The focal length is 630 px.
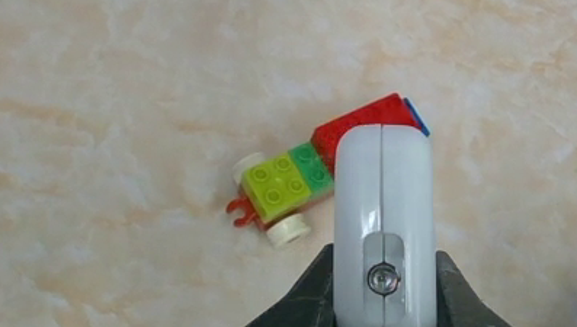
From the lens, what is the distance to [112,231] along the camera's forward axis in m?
0.416

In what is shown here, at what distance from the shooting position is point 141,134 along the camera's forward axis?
0.446 m

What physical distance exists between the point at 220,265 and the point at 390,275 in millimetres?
327

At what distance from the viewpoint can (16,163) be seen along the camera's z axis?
42.6cm

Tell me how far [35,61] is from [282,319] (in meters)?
0.404

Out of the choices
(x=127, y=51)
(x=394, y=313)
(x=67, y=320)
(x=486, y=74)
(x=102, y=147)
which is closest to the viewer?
(x=394, y=313)

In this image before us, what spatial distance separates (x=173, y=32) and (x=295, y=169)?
156 millimetres

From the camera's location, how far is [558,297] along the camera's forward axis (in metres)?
0.440

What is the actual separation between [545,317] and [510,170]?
11.6 centimetres

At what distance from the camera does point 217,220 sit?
1.406ft

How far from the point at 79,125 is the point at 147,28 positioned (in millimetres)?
90

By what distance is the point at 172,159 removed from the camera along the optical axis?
44.1 centimetres

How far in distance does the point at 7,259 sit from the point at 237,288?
136mm

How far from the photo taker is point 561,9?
55.3 centimetres

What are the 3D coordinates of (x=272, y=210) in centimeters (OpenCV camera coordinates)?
(-0.8, 2.8, 38.8)

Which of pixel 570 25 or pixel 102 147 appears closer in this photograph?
pixel 102 147

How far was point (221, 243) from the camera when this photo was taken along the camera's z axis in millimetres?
423

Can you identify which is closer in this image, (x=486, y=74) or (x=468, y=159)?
(x=468, y=159)

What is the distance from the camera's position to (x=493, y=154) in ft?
1.576

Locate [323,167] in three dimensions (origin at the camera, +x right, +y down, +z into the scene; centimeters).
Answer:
(2.3, 0.3, 40.1)

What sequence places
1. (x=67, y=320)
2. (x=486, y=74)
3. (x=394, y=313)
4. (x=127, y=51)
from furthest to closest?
(x=486, y=74), (x=127, y=51), (x=67, y=320), (x=394, y=313)

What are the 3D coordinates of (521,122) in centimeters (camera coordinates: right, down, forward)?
(19.1, -3.4, 49.7)
